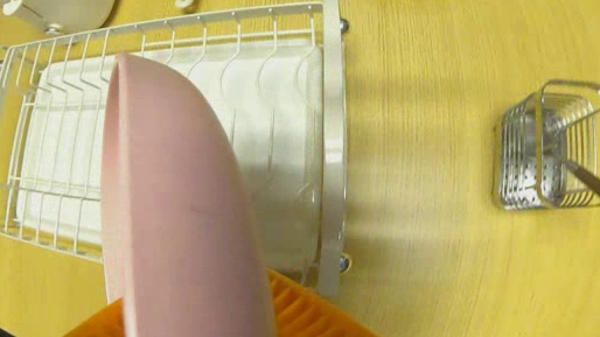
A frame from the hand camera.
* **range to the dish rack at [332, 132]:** 220 mm
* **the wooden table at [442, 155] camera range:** 331 mm
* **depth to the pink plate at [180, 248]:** 71 mm
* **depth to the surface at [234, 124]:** 364 mm
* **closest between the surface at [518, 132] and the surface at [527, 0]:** the surface at [518, 132]
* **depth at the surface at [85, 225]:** 368 mm
